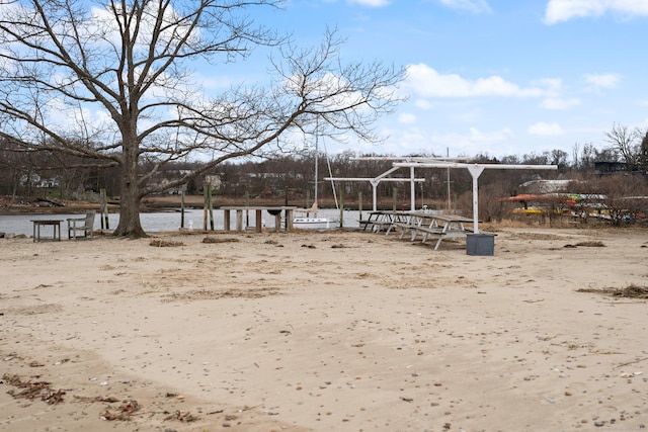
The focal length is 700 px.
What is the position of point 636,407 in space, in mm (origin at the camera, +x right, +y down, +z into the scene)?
(1960, 1201, 4387)

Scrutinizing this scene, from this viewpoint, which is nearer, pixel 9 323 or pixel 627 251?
pixel 9 323

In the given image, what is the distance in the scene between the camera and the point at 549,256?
15328 millimetres

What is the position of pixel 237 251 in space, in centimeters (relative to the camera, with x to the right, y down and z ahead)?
(-213, 87, 1717)

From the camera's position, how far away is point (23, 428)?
178 inches

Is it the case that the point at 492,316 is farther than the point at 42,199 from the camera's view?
No

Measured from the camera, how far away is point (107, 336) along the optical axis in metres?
6.95

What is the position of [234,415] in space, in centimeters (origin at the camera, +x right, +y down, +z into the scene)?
(-59, 132, 462)

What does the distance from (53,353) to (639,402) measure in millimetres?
4857

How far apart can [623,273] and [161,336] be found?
25.7 ft

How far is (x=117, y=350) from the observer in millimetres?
6402

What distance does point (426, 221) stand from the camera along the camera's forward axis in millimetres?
30969

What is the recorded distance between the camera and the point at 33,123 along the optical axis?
20406mm

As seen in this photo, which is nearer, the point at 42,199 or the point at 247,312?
the point at 247,312

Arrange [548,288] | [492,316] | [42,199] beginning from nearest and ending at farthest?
[492,316] < [548,288] < [42,199]

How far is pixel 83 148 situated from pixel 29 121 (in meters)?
2.01

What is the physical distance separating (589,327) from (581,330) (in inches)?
6.9

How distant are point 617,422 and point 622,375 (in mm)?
938

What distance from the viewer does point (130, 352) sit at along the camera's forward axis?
632 cm

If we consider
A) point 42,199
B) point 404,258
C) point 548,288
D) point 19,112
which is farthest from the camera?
point 42,199

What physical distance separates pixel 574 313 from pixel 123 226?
57.1 ft

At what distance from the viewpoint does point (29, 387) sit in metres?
5.32

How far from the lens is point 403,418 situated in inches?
175
